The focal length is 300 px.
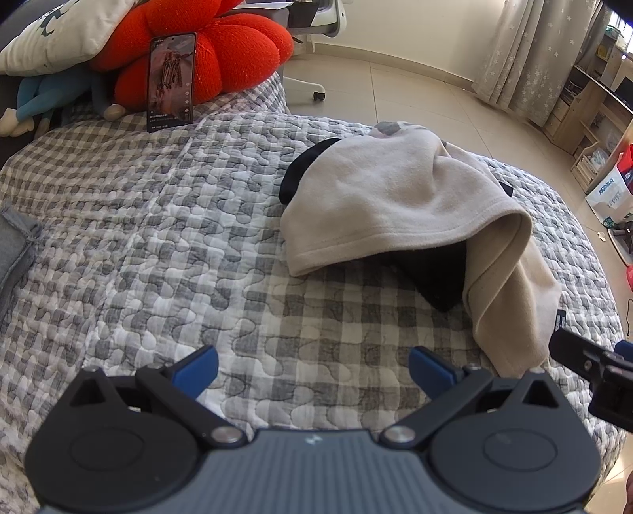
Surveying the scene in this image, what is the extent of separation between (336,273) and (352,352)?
0.07 m

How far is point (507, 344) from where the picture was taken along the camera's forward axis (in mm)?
200

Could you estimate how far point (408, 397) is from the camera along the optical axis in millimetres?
203

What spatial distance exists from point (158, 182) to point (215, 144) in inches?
3.52

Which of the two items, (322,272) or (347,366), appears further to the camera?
(322,272)

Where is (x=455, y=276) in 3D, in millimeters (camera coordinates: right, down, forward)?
(119, -2, 227)

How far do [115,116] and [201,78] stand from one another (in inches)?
6.59

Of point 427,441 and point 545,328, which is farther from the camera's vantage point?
point 545,328

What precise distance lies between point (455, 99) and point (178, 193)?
1986 millimetres

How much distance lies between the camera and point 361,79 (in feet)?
4.86

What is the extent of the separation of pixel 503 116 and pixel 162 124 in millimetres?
2186

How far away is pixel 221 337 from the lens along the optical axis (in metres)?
0.22

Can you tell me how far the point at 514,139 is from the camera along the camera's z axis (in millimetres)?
1379

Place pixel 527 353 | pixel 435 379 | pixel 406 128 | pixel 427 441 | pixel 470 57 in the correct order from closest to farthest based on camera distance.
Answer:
1. pixel 427 441
2. pixel 435 379
3. pixel 527 353
4. pixel 406 128
5. pixel 470 57

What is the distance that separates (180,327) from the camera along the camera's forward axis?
21.5 centimetres

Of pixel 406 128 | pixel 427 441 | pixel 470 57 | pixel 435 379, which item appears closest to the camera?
pixel 427 441

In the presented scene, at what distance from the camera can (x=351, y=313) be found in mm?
237

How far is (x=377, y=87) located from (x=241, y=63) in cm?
140.6

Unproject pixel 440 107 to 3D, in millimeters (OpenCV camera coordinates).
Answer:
(755, -1007, 1415)

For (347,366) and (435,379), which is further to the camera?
(347,366)

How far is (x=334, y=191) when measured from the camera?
0.23m

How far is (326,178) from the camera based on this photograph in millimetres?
246

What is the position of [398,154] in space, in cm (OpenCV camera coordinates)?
(7.7, -11.1, 24.0)
